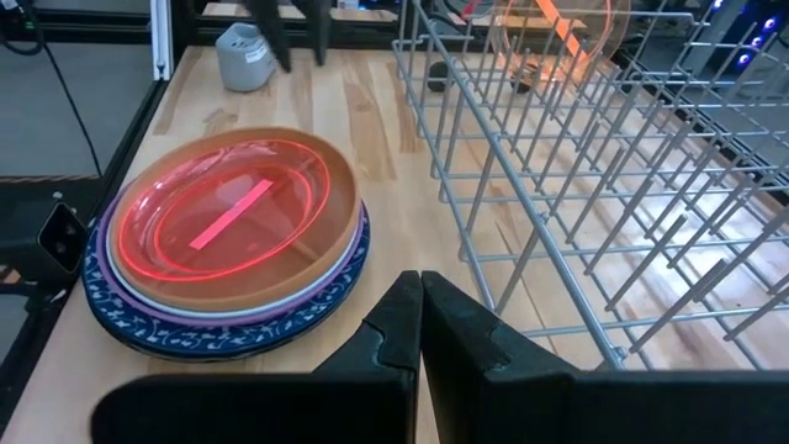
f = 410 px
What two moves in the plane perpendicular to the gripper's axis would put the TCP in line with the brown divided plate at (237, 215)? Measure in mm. Left: 131 mm and down: 50 mm.
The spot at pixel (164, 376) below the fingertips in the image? Yes.
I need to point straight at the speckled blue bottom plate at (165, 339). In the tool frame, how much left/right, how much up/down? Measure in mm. Left: 154 mm and down: 103 mm.
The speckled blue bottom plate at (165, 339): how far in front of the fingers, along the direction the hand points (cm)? 11 cm.
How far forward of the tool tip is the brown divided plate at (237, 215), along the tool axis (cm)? 20 cm.
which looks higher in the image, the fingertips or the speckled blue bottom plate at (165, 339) The fingertips.
